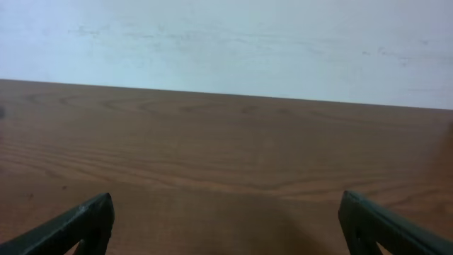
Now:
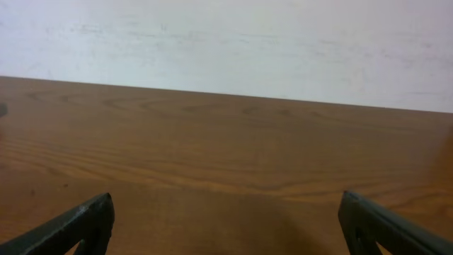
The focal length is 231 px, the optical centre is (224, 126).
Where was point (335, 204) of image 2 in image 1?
[334, 202]
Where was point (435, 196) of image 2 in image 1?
[434, 193]
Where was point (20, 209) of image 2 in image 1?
[19, 211]
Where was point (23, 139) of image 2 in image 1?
[21, 141]
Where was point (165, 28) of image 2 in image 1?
[162, 29]
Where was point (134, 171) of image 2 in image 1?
[133, 172]
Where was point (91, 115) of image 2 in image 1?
[90, 116]
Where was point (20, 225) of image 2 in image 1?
[19, 228]
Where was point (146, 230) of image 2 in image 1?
[146, 231]
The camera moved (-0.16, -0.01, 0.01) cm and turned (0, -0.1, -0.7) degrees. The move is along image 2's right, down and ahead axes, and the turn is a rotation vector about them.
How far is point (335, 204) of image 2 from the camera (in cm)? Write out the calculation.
Same point in image 1: (334, 202)
Lens distortion: small
Without the rotation = (334, 202) rotated by (0, 0.1, 0.7) degrees = (334, 203)
Shift in x = 334 - 335 = -1 px, too small to triangulate
Estimated depth ~ 31.0 cm
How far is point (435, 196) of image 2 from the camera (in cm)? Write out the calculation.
Same point in image 1: (434, 193)
Lens distortion: small
Without the rotation = (434, 193) rotated by (0, 0.1, 0.7) degrees = (434, 196)
Shift in x = 434 - 435 = -1 px, too small to triangulate
Estimated depth ~ 33.4 cm
